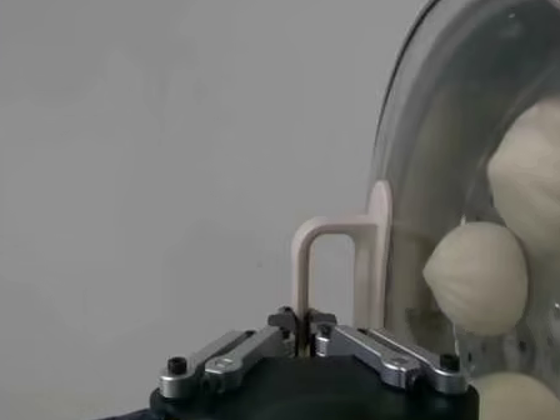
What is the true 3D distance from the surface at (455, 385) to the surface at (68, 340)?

Around 0.559 m.

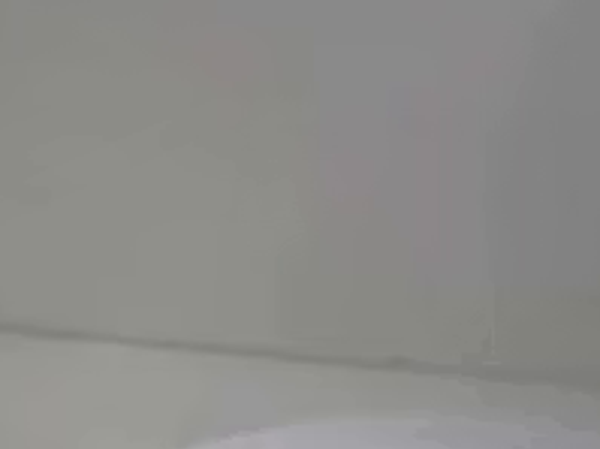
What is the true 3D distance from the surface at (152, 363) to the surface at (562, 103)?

Around 0.302 m.

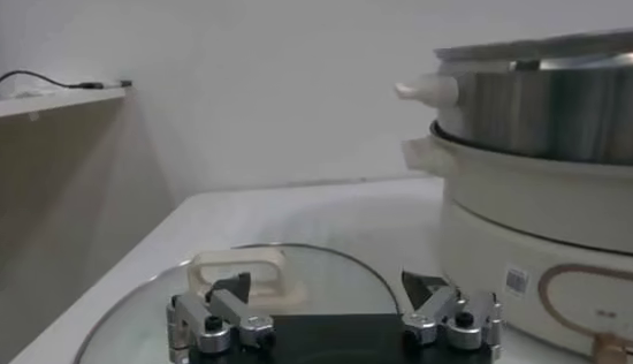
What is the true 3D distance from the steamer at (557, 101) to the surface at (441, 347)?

Around 0.171 m.

